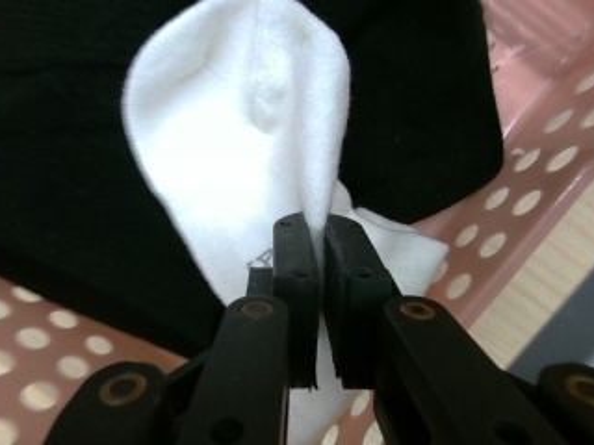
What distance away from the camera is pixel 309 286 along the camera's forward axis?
7.8 cm

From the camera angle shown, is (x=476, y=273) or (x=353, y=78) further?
(x=353, y=78)

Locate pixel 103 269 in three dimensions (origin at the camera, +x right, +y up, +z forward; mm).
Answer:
(-63, -15, 128)

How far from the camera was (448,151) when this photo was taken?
0.140m

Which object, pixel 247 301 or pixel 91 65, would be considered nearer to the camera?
pixel 247 301

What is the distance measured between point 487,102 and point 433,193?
35 mm

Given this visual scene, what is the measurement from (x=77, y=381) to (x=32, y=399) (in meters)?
0.015

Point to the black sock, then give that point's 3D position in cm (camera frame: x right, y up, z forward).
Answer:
(45, 186), at (-7.7, 1.1, 12.0)

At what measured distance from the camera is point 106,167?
122 millimetres

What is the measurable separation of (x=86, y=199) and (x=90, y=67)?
0.131ft

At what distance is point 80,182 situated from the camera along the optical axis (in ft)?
0.398

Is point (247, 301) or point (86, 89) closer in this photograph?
point (247, 301)

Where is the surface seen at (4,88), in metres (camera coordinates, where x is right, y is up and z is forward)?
(-0.091, 0.042, 0.121)

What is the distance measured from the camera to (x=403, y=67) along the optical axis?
138 millimetres

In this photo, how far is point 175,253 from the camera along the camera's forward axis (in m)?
0.130

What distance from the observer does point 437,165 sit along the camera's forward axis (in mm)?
141

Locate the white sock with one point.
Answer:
(253, 156)

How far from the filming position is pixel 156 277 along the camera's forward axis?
0.131 m
